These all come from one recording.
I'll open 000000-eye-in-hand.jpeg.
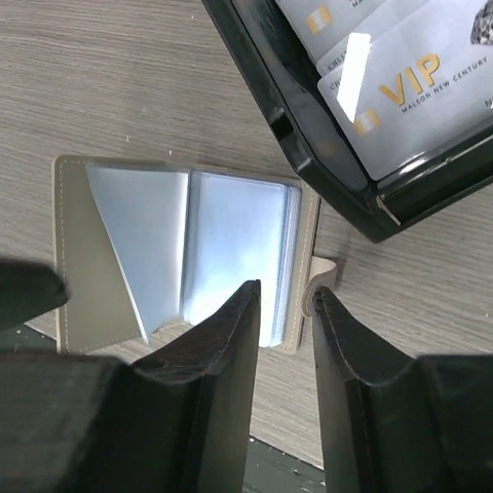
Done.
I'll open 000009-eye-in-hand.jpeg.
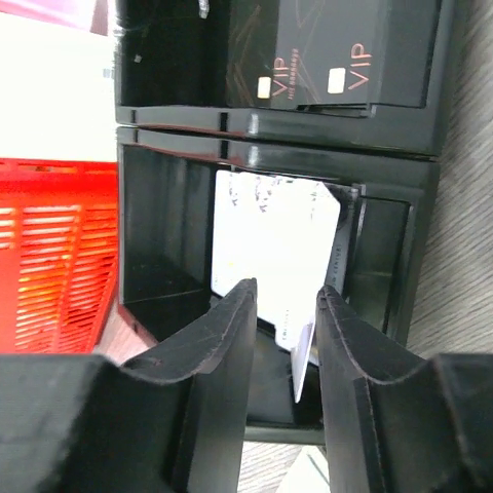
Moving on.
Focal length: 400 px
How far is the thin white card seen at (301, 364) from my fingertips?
The fingertips are 46 millimeters from the thin white card seen at (301, 364).
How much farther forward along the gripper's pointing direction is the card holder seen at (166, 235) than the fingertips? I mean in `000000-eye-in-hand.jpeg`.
Looks like 75 millimeters.
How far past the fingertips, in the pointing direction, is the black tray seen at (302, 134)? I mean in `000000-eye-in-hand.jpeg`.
35 millimeters more.
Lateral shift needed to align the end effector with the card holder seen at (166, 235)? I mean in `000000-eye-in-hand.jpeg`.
72 millimeters to the left to line up with the card holder seen at (166, 235).
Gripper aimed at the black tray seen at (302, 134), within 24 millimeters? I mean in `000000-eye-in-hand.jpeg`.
no
